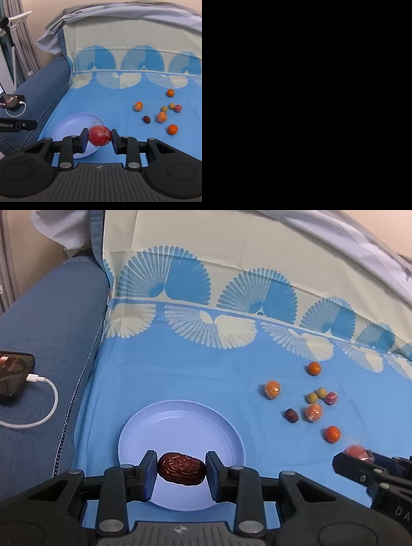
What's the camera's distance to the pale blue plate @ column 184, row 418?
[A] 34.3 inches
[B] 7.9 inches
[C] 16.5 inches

C

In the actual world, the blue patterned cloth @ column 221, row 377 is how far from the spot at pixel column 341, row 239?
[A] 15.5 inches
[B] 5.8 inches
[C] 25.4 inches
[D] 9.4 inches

C

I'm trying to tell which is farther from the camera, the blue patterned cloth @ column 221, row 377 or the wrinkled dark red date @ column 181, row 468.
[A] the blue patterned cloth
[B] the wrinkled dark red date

A

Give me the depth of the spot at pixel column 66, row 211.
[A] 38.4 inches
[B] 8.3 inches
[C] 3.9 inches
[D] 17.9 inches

D

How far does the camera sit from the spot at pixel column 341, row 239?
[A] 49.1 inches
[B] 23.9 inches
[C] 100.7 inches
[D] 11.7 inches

B

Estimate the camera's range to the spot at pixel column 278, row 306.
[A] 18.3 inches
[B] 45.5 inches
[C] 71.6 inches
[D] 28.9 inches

D

